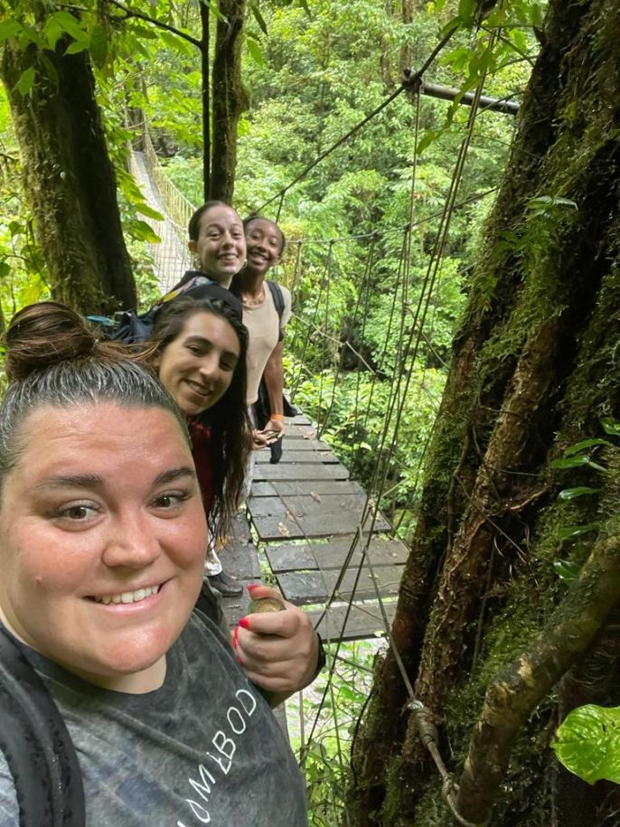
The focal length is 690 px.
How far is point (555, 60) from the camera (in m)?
1.34
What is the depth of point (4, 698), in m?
1.13
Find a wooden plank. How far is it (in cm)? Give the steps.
Pixel: (334, 554)
Endpoints: (267, 558), (407, 549)
Span in pixels = √((407 - 267)² + (558 - 549)²) = 140 px
Real span ≈ 61.6 cm
Distance from the camera = focal length × real span / span in pixels = 690 × 61.6 / 140 = 303.6 cm
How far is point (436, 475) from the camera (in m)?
1.50
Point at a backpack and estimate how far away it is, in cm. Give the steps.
Pixel: (146, 319)
Endpoints: (112, 340), (206, 276)
Span in pixels = √((206 - 112)² + (340 - 276)²) = 114 px
Real span ≈ 35.1 cm
Distance from the camera = focal length × real span / span in pixels = 690 × 35.1 / 114 = 212.4 cm
